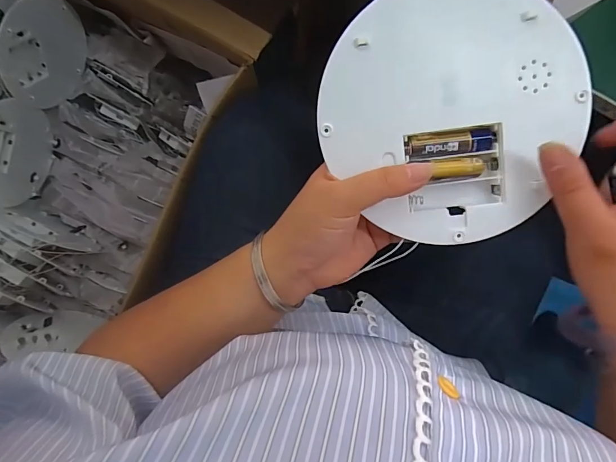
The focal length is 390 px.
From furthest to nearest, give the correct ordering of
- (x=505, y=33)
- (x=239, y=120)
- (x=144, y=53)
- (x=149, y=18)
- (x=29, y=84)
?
(x=144, y=53) > (x=29, y=84) > (x=149, y=18) > (x=239, y=120) > (x=505, y=33)

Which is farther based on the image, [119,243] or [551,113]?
[119,243]

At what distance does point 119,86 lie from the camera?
2.029 ft

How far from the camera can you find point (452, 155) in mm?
239

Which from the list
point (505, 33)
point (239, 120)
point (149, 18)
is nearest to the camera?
point (505, 33)

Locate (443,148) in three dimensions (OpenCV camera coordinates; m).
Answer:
(0.082, -0.050, 0.238)

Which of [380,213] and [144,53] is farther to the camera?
[144,53]

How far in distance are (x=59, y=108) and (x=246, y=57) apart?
33.5 centimetres

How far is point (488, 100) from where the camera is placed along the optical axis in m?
0.229

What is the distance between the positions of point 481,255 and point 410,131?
332 millimetres

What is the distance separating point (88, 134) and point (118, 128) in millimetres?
45

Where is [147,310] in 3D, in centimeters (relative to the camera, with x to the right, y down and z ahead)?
(-11.2, 5.5, 27.4)

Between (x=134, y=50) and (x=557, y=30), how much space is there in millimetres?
566

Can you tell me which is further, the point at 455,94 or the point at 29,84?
the point at 29,84

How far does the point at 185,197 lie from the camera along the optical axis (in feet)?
1.475

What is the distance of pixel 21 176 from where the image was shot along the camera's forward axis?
56.9 cm

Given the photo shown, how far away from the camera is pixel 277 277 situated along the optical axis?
0.247 m

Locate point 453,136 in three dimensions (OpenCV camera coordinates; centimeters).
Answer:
(8.8, -5.7, 23.9)

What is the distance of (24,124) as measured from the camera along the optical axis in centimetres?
54.9

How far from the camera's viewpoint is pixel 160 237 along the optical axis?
45.5 centimetres

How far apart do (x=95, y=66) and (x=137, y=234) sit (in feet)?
0.884

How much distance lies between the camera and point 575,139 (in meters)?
0.228

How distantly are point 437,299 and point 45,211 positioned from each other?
615 mm
